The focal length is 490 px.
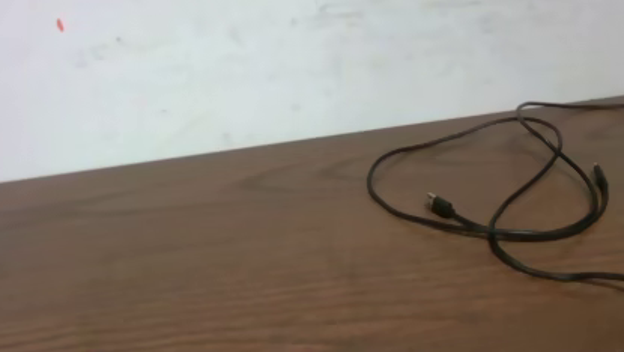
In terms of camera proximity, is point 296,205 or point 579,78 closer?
point 296,205

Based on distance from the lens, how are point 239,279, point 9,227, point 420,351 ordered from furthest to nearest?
point 9,227 > point 239,279 > point 420,351

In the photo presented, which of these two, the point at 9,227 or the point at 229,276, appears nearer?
the point at 229,276

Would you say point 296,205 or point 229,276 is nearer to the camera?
point 229,276

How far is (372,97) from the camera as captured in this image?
604 millimetres

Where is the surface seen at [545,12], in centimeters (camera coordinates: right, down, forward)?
(27.8, -19.5, 56.8)

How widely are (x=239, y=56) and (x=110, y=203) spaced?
215 mm

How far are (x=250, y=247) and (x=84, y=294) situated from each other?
135 mm

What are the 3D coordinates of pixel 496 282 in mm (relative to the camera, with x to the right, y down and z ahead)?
(137, 78, 344)

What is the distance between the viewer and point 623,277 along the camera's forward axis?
32.3cm

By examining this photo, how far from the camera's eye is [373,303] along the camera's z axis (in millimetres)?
345

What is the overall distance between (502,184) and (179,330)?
319mm

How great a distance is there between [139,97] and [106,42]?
0.212 feet

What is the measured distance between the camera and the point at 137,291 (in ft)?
1.32

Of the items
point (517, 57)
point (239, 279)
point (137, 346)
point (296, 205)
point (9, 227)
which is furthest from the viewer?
point (517, 57)

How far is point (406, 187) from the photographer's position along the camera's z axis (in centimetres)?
48.4

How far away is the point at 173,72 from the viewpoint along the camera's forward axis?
1.919 ft

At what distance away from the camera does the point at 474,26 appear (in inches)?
22.55

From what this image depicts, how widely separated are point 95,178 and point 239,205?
0.21 metres

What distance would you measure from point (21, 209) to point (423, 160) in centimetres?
44.0

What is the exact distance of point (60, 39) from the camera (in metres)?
0.57

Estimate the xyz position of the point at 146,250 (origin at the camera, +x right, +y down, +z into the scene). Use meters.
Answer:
(-0.146, 0.067, 0.452)

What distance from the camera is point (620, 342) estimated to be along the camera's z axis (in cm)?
27.8
